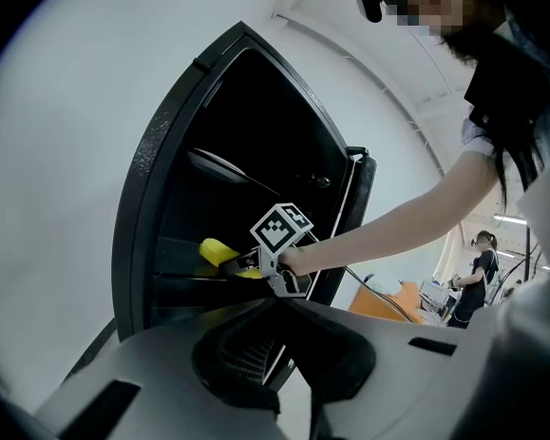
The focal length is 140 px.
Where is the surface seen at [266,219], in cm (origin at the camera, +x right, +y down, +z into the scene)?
(-1.4, -0.2, 23.4)

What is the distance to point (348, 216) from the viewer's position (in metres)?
0.31

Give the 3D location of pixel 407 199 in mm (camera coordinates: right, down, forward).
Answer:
(1592, -270, 1354)

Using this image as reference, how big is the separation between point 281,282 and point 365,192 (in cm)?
28.4

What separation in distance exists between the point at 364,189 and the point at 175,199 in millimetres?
509

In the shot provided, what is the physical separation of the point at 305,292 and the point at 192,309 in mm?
426

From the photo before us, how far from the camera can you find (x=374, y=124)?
1.12 metres

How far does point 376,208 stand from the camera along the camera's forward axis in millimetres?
1203

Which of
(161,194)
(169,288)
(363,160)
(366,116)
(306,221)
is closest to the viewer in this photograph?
(161,194)

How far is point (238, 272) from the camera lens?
0.27 meters

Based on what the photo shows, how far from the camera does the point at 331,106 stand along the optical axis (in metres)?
0.98

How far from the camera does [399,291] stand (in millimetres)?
1280

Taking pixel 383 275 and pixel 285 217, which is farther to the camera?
pixel 383 275

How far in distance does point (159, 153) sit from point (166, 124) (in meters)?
0.03

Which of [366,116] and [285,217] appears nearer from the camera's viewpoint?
[285,217]

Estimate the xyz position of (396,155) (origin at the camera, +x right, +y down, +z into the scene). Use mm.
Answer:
(1358, -745, 1244)

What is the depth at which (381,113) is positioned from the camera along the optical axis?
1143 millimetres

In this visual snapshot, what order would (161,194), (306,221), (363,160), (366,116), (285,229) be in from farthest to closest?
(366,116) → (363,160) → (306,221) → (285,229) → (161,194)

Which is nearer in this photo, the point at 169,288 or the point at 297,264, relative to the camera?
the point at 297,264

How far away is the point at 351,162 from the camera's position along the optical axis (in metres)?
0.33

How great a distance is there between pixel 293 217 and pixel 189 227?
34.6 cm

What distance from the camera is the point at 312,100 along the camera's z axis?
20.4 cm

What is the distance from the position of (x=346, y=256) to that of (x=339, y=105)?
4.577ft
